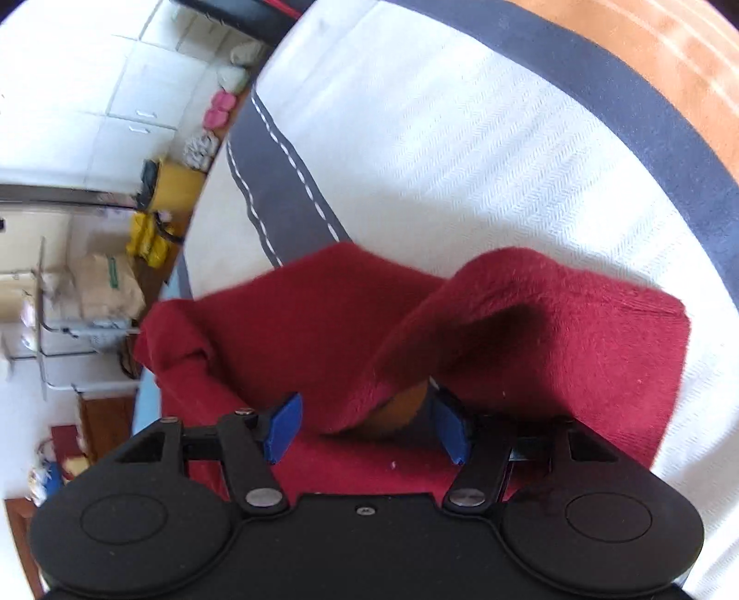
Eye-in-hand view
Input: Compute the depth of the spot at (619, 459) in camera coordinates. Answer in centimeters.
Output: 6.0 centimeters
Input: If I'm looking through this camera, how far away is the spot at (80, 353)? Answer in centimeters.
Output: 157.8 centimeters
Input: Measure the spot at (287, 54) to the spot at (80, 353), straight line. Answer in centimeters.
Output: 218.6 centimeters
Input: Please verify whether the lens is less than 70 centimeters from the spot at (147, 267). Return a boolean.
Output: false
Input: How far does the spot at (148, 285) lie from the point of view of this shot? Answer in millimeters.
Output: 1544 millimeters
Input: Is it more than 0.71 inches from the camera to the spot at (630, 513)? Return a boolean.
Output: true
